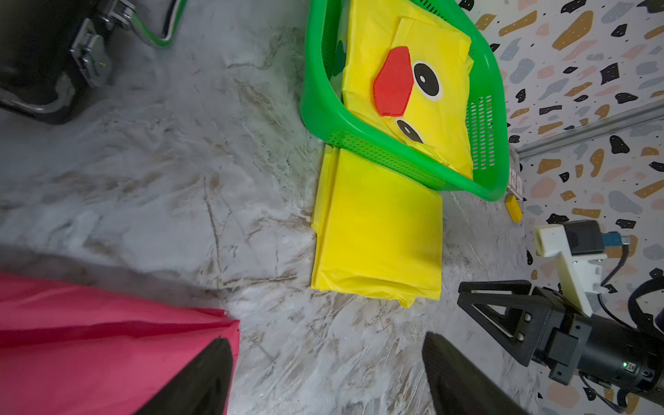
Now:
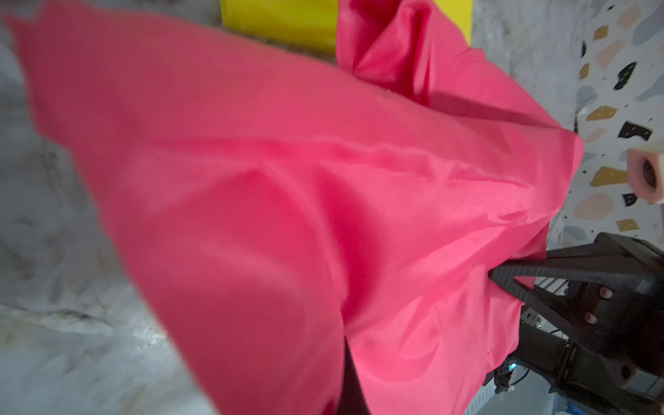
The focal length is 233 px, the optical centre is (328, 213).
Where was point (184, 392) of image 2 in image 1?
out of view
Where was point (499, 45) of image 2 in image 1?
[460, 273]
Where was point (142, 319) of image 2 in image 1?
out of view
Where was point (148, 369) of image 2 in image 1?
out of view
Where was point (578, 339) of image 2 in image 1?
moved
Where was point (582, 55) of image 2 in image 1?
[527, 267]
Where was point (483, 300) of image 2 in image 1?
out of view
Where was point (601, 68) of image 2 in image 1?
[544, 276]
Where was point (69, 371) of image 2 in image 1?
out of view
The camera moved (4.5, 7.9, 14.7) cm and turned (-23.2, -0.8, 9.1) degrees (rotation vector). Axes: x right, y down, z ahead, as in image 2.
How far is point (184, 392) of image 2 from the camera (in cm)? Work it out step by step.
Match in image 1: out of view, so can't triangulate
Depth ~ 14.6 cm
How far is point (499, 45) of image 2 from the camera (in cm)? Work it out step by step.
Match in image 1: (460, 273)
Lens distortion: small, but non-square pixels can throw off triangulation
Depth ~ 28.4 cm
